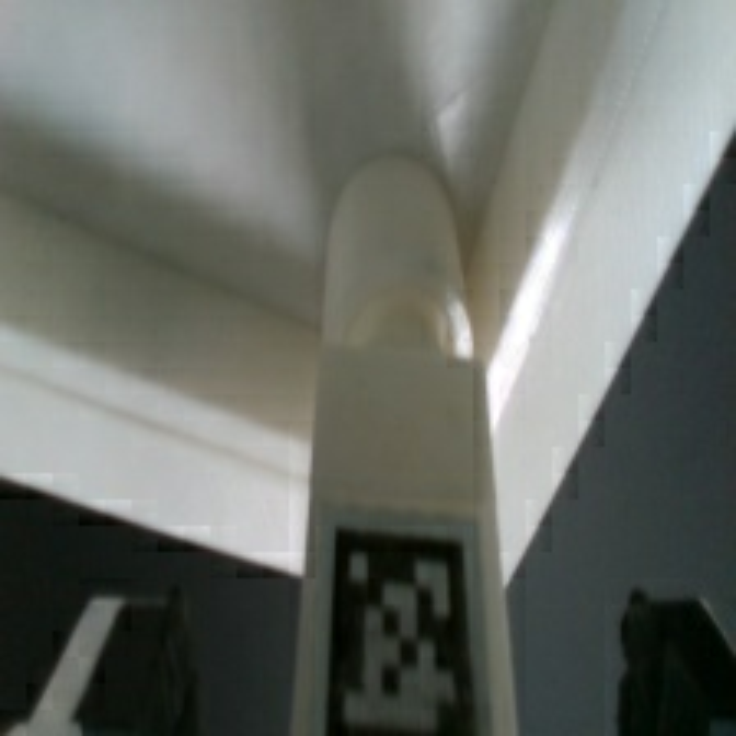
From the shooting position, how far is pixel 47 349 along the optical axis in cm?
10.7

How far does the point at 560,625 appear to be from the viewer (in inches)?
7.75

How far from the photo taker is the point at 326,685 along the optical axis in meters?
0.073

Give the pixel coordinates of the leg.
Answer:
[405, 428]

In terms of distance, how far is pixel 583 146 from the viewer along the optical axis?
0.093 meters

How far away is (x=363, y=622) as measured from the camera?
7.6 cm

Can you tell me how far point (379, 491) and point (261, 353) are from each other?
0.053m

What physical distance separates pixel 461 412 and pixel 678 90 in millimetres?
48

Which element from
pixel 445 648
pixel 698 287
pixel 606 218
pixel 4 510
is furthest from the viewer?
pixel 4 510

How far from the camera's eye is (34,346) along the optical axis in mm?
107

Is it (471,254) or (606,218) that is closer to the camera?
(606,218)

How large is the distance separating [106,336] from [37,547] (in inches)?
3.36

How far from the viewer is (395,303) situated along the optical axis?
104 millimetres

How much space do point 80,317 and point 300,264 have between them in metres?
0.049

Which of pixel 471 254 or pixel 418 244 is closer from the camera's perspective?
pixel 418 244

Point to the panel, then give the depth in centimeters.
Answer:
[165,297], 12.4 centimeters

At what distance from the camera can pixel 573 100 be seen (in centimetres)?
9.5

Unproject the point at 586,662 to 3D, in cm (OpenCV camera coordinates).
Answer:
(8.4, 6.6, 20.5)

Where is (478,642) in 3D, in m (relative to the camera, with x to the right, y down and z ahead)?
(0.015, 0.023, 0.076)
